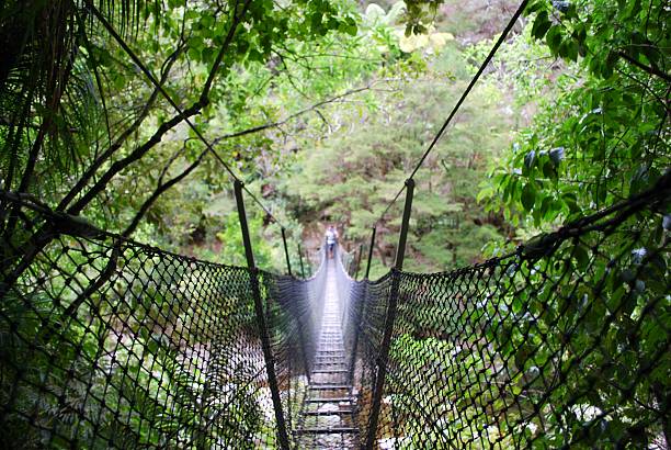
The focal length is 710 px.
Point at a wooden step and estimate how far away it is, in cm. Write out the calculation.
Position in the image: (326, 430)
Opposite edges: (296, 431), (355, 430)
Apparent size = sqrt((355 - 296)**2 + (431 - 430)**2) = 59 px
Physical size ~ 37.9 cm
Distance from the camera = focal length * physical size / apparent size = 710 * 37.9 / 59 = 456.1 cm
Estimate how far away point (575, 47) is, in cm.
312.7
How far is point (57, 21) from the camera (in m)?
2.902
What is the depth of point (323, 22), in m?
4.258
